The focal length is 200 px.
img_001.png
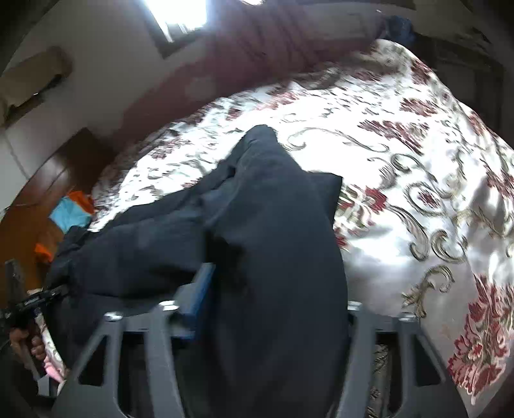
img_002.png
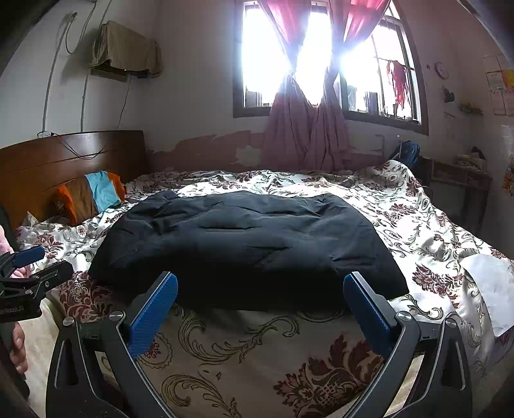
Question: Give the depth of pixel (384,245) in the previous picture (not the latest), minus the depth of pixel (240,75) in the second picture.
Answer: -118.3 cm

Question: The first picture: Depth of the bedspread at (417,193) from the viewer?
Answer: approximately 19.5 cm

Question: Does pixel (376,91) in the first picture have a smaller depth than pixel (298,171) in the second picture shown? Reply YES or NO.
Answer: YES

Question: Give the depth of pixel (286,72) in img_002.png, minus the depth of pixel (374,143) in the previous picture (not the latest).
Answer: 102.0 cm

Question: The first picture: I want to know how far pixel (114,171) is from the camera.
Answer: approximately 112.1 cm

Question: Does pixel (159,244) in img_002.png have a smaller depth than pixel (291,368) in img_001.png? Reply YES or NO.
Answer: NO

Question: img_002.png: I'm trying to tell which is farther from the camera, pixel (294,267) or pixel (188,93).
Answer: pixel (188,93)

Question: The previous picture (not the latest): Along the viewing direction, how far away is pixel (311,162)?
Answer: approximately 26.9 cm

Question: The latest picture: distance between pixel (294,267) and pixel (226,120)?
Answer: approximately 156.7 cm

